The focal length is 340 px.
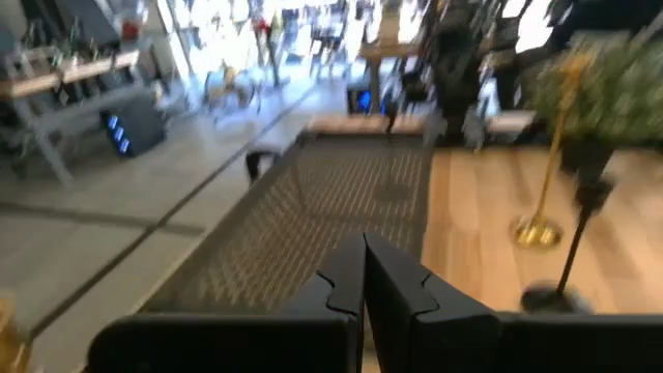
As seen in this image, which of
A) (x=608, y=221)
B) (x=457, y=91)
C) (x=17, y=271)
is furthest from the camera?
(x=17, y=271)

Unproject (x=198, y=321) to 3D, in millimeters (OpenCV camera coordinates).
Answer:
(-14, 14, 35)

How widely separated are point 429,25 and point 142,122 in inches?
133.41

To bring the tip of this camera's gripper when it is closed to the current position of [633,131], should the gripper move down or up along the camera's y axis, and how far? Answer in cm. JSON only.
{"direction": "up", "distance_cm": 10.7}

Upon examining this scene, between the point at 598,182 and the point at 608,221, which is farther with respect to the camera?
the point at 608,221

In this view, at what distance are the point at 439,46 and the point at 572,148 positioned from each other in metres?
0.302

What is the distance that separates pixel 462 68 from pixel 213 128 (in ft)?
11.595

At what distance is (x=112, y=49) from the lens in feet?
10.906

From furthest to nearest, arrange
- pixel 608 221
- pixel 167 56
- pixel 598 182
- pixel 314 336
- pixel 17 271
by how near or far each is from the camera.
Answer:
pixel 167 56 → pixel 17 271 → pixel 608 221 → pixel 598 182 → pixel 314 336

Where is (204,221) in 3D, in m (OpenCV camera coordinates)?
(-0.846, 0.209, 2.195)

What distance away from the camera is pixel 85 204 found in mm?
2589

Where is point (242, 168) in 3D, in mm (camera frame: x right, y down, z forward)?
(-753, -174, 2787)

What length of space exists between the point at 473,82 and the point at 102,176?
3.320 meters

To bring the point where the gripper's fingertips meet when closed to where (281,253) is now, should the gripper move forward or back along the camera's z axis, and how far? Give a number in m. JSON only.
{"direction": "forward", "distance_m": 0.398}

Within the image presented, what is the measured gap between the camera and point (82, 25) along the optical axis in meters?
3.150

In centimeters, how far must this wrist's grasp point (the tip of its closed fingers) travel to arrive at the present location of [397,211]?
47.1

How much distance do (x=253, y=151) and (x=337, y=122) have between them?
0.300 m

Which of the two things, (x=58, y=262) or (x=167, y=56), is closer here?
(x=58, y=262)

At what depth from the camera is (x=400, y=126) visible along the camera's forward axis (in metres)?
0.872

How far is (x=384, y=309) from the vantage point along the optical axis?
0.255 ft

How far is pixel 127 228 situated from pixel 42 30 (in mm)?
2267

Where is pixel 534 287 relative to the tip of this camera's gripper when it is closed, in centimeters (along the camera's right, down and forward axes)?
(23.6, 10.2, 30.0)

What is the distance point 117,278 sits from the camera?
5.999 ft

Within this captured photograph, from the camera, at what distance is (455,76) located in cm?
62.2

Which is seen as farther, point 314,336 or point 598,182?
point 598,182

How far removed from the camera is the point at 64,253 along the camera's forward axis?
2088 millimetres

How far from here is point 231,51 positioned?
463.7cm
